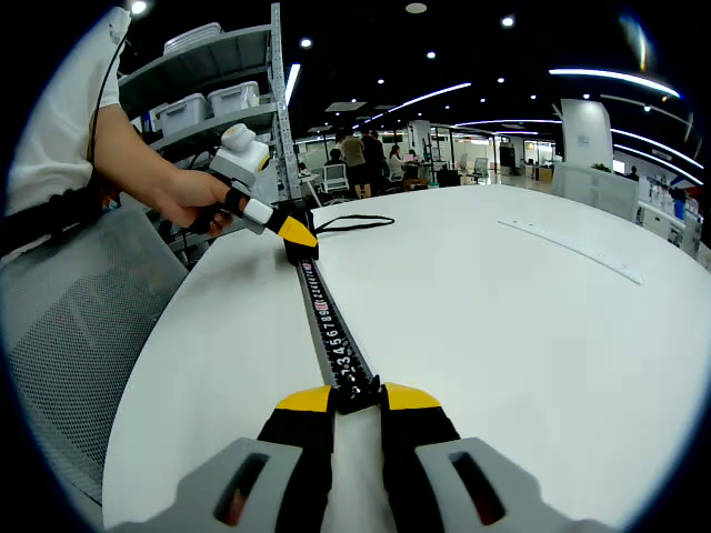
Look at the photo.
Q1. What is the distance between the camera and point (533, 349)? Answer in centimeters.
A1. Approximately 12.6 cm.

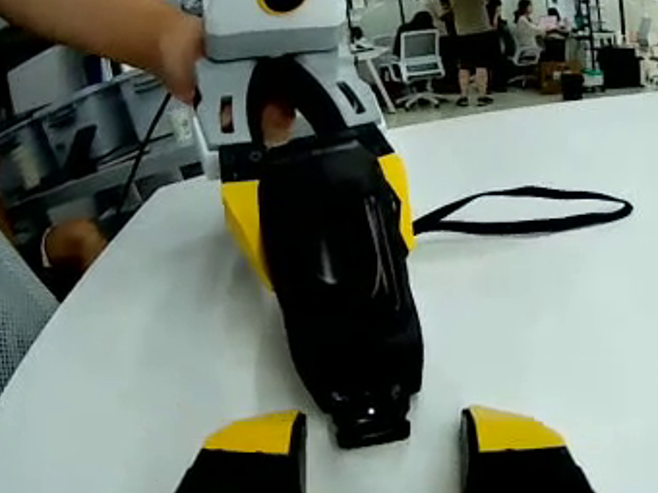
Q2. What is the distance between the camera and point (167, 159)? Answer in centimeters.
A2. Approximately 95.3 cm.

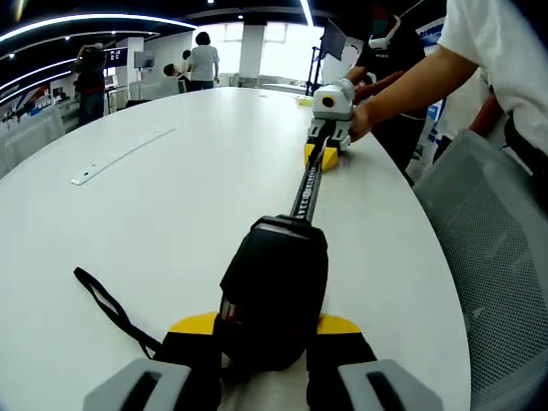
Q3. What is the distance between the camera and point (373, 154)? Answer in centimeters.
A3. Approximately 51.8 cm.

